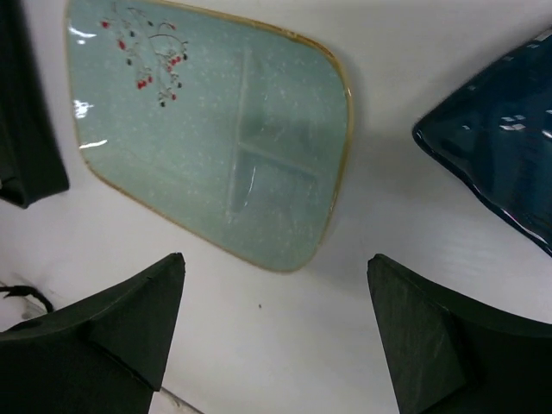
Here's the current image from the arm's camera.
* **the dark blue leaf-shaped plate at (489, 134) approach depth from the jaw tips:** 0.026 metres.
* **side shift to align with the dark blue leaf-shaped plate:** 0.084 metres to the right.
